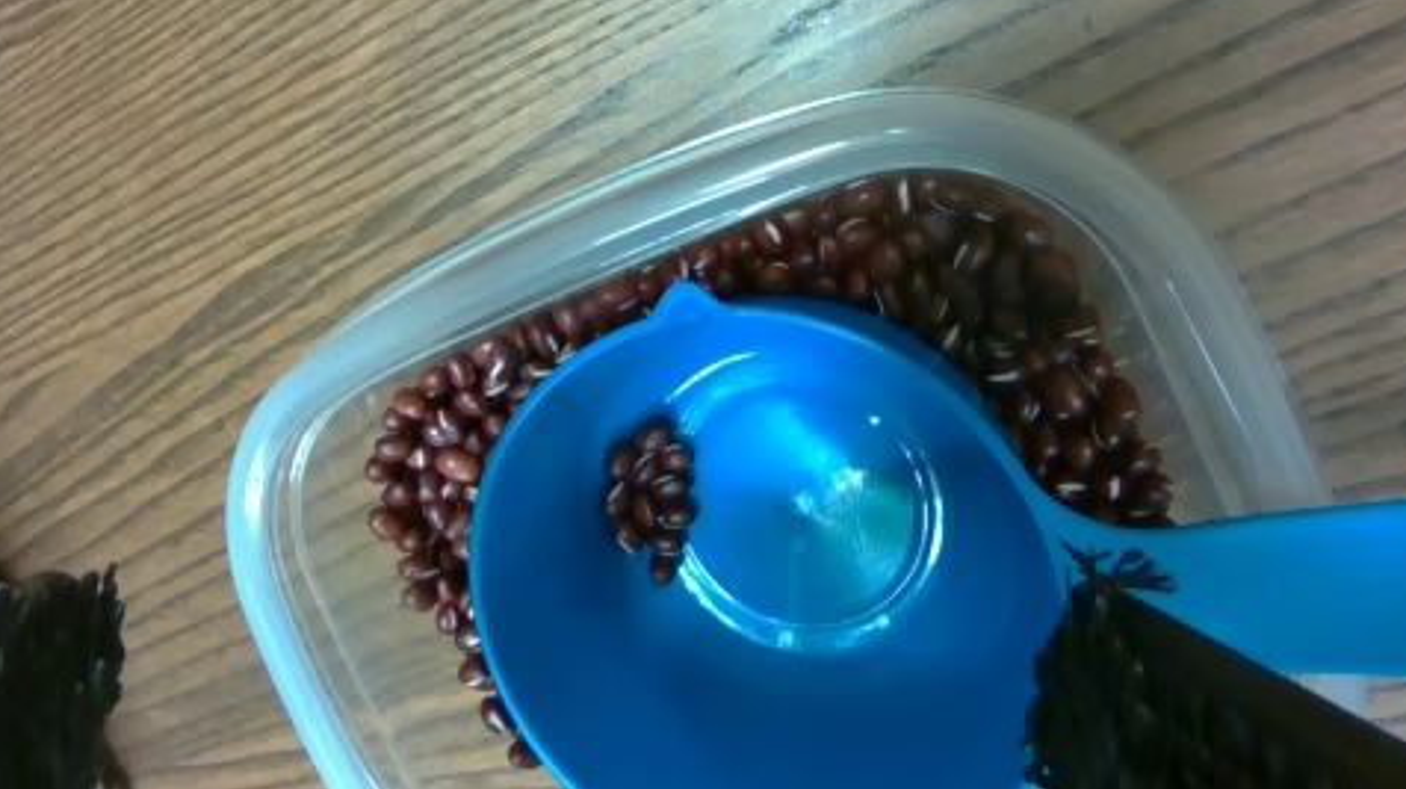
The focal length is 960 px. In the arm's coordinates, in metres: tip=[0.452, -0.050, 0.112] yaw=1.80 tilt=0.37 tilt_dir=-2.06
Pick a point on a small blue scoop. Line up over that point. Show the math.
Small blue scoop: at (807, 681)
Spot straight below the gripper: (724, 384)
Offset right in the picture ≈ 0.018 m
Offset up in the picture ≈ -0.051 m
Picture right, in the arm's axes = (cos(yaw), sin(yaw)) = (cos(1.80), sin(1.80)) = (-0.227, 0.974)
Picture up, in the arm's axes = (-sin(yaw), cos(yaw)) = (-0.974, -0.227)
Move = offset right * picture right + offset up * picture up = 0.018 * (-0.227, 0.974) + (-0.051) * (-0.974, -0.227) = (0.046, 0.029) m
Goal = tip + move = (0.452, -0.050) + (0.046, 0.029) = (0.498, -0.021) m
Length of the move = sqrt(0.046^2 + 0.029^2) = 0.054 m
Lined up before moving (within 0.02 m)? 0.054 >= 0.02, so no
